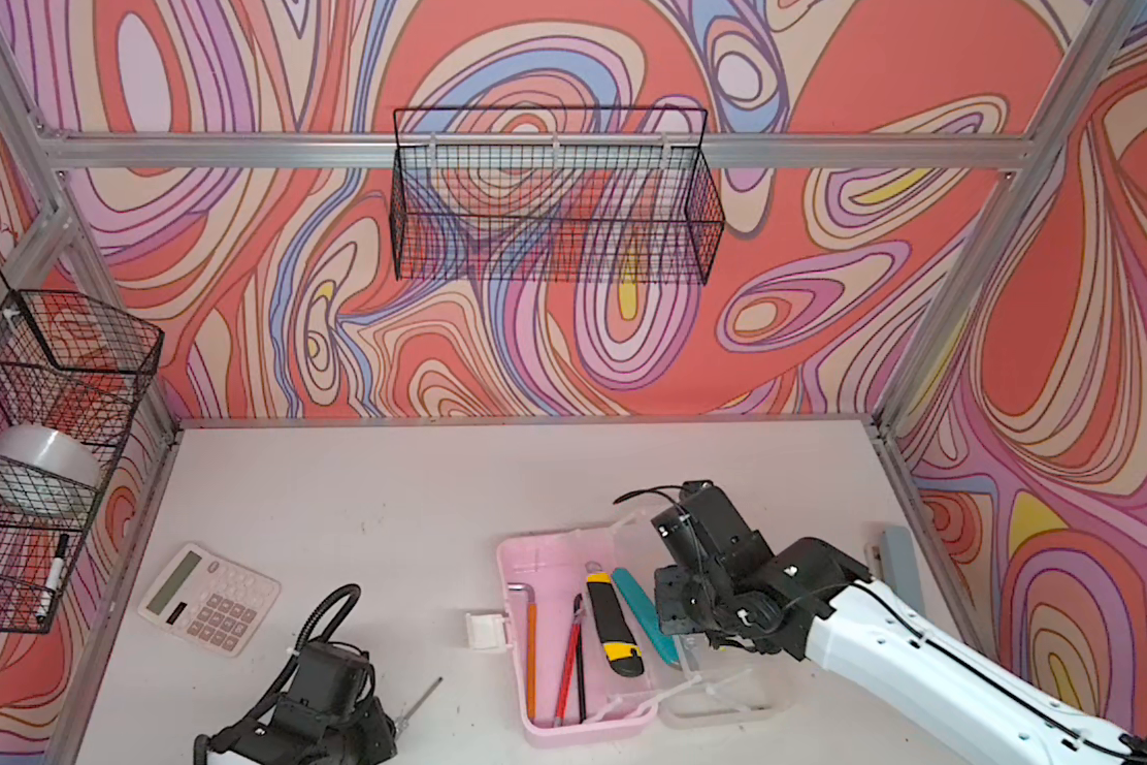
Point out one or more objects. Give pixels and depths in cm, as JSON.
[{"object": "pink calculator", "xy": [204, 596], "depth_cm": 99.9}, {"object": "silver tape roll", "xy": [30, 452], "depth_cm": 74.9}]
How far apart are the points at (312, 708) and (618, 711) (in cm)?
34.5
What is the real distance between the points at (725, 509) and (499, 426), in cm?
67.8
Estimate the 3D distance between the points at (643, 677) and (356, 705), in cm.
32.6
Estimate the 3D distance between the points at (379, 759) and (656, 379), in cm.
74.9
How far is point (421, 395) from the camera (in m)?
1.24
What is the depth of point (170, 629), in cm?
97.0
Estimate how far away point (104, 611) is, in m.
1.07
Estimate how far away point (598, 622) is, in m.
0.91
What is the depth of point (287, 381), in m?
1.22
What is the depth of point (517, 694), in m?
0.86
